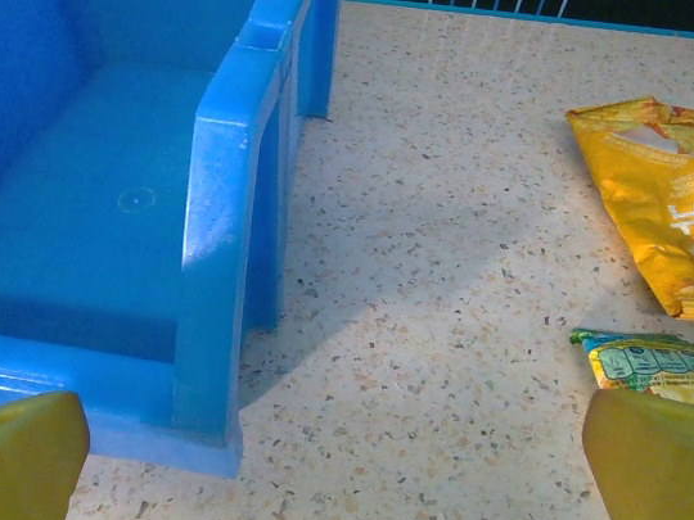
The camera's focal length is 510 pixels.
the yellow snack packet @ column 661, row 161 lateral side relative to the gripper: right
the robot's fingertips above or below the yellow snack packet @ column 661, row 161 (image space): below
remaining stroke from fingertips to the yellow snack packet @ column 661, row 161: 0.158 metres
